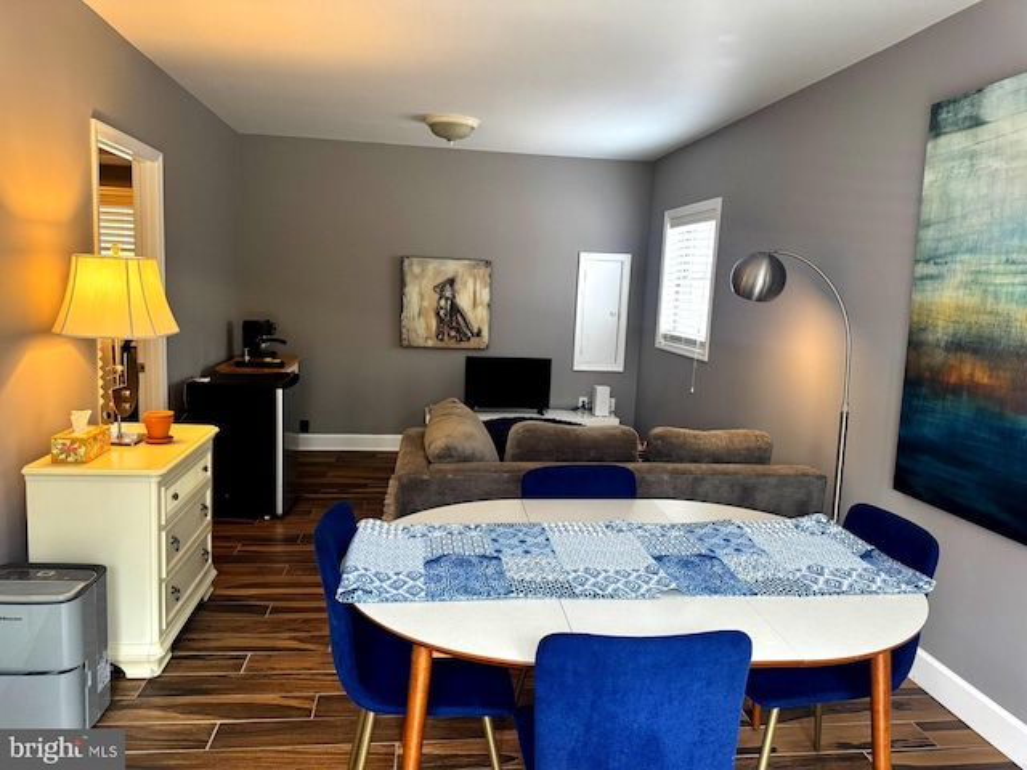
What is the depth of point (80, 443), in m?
2.609
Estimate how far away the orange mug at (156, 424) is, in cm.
293.4
